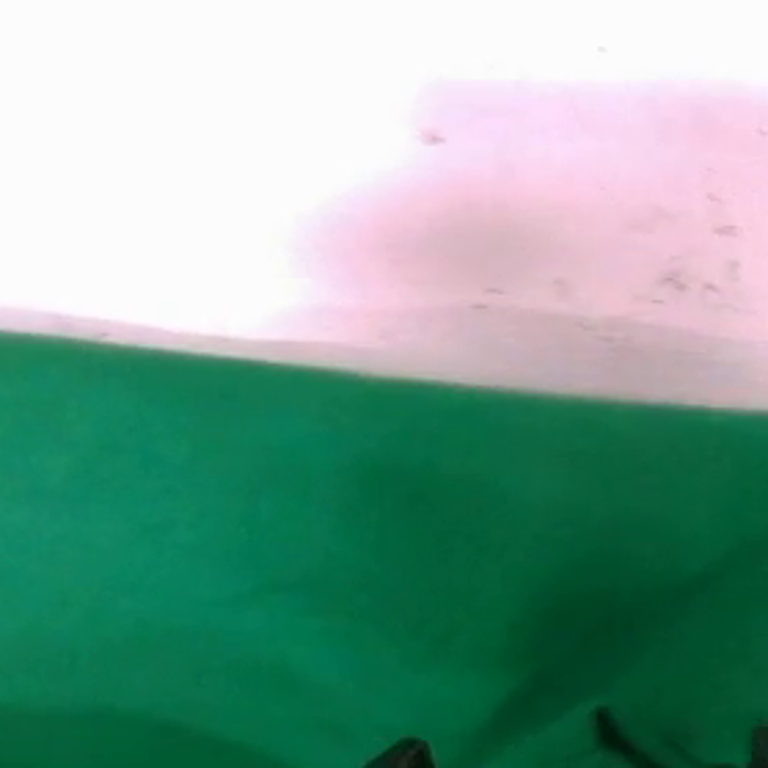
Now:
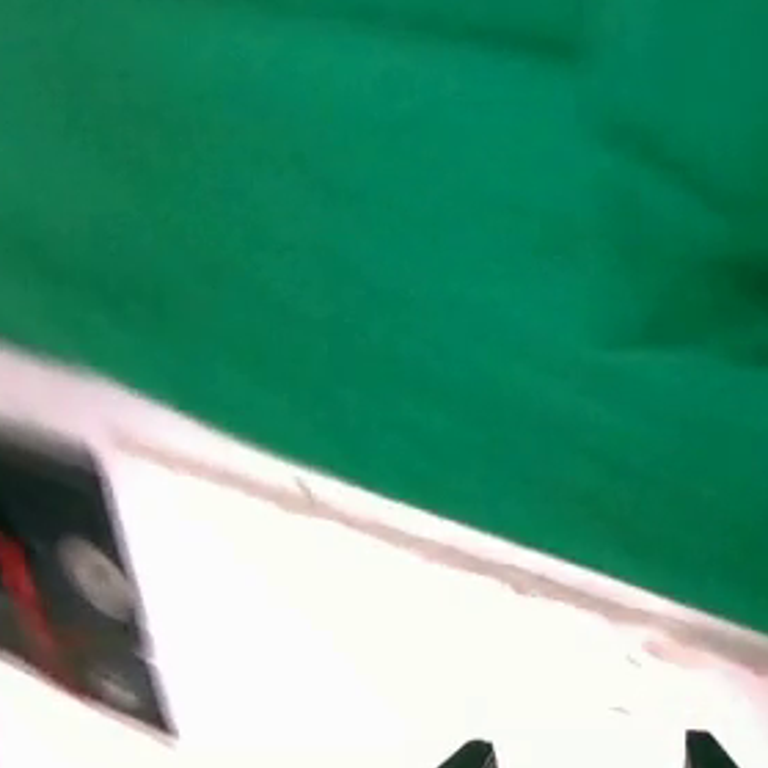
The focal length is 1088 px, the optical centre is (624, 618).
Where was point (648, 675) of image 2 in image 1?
out of view
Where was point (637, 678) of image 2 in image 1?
out of view
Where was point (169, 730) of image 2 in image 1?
out of view
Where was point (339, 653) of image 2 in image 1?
out of view
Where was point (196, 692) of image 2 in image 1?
out of view
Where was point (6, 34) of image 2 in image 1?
out of view
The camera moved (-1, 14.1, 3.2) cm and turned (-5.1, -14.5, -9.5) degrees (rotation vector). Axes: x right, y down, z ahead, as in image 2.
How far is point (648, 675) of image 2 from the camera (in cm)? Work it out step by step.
Same point in image 1: out of view, so can't triangulate
Estimated depth: about 26.8 cm
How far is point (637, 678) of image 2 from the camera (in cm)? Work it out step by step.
Same point in image 1: out of view, so can't triangulate
Estimated depth: about 27.0 cm
